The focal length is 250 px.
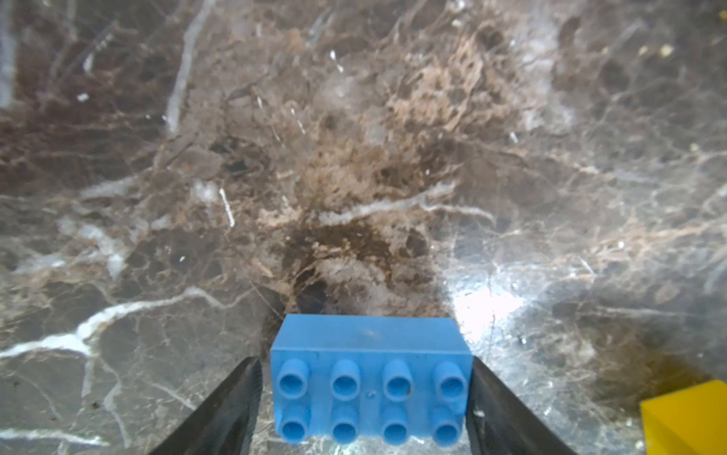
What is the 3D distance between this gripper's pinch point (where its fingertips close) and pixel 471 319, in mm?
46

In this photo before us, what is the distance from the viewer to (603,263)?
9.3 cm

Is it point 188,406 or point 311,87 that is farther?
point 188,406

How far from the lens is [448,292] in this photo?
0.095m

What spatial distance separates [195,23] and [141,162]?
0.146ft

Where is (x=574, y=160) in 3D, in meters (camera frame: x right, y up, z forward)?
(0.072, 0.021, 0.085)

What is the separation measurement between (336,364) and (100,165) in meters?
0.099

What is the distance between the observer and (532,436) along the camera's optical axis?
2.39 inches

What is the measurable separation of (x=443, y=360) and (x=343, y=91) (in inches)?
3.32

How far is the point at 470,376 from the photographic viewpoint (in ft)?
0.264

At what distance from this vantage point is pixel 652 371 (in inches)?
4.06

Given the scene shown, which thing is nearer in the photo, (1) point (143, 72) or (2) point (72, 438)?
(1) point (143, 72)

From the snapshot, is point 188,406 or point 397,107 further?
point 188,406

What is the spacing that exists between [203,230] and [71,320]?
0.064 m

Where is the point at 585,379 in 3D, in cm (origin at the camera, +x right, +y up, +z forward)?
(9.3, -5.8, 10.4)

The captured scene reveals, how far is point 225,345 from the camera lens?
10.0 centimetres

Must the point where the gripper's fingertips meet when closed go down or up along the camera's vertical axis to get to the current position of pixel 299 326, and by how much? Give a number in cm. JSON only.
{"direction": "up", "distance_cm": 1.9}

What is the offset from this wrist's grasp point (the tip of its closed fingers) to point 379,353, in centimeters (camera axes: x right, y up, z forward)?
(0.6, 1.5, -1.7)

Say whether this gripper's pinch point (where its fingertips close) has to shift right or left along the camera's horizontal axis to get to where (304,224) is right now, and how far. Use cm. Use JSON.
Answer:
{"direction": "left", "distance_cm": 2.0}

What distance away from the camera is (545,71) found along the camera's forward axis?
0.079 m

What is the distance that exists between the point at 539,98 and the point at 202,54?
4.16 inches

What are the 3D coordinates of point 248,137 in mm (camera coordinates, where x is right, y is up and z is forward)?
(-36, 28, 83)

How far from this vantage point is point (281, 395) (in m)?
0.080

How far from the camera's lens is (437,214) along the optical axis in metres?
0.089

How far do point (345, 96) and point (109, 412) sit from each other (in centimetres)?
15.3
